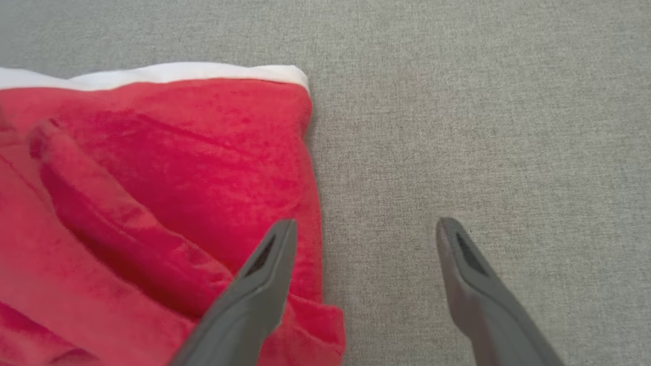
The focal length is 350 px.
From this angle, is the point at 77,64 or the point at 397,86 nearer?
the point at 397,86

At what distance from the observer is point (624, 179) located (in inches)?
5.51

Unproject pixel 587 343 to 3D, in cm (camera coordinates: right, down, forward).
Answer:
(10.4, 6.4, 12.4)

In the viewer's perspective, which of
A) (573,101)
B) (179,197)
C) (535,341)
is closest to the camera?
(535,341)

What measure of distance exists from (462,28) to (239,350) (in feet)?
0.634

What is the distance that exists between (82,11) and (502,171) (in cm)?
29.9

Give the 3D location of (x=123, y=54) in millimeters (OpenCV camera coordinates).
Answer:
(-124, -79, 235)

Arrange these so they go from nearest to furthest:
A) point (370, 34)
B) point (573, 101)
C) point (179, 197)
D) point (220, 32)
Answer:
point (179, 197), point (573, 101), point (370, 34), point (220, 32)

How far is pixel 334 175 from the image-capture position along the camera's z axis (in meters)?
0.170

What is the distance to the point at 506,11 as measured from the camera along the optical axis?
0.189m

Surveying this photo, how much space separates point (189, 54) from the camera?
8.69 inches

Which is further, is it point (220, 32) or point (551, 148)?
point (220, 32)

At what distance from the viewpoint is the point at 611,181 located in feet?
0.463

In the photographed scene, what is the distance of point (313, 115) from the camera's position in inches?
7.28

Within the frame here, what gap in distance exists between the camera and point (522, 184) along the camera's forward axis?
14.9 cm

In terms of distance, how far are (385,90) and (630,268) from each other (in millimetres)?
138

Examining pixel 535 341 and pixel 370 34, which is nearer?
pixel 535 341

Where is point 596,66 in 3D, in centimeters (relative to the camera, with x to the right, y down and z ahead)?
(14.1, -6.2, 16.4)

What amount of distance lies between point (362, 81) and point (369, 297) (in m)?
0.110

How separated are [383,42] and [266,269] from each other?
0.508ft

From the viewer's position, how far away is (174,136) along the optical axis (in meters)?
0.144

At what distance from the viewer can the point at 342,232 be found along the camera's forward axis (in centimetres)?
15.9
